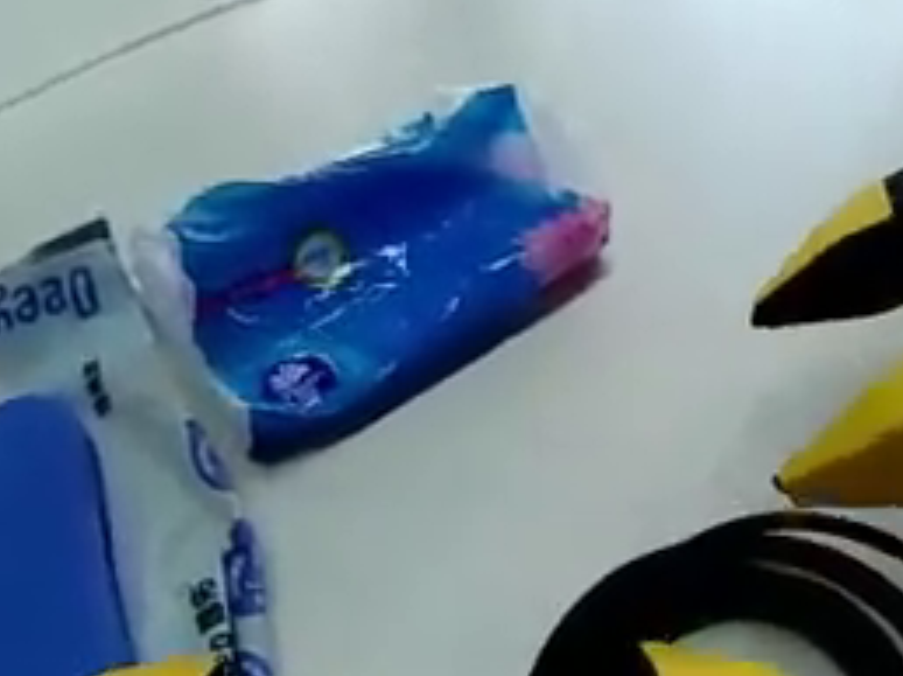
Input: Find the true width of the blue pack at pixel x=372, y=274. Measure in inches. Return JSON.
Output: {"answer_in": 3.0}
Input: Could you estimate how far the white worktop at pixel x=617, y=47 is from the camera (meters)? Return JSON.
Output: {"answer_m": 0.364}
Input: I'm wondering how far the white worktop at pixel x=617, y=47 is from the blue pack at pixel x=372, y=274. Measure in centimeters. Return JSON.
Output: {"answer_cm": 23.5}
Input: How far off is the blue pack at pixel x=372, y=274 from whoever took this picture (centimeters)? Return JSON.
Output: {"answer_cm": 22.2}
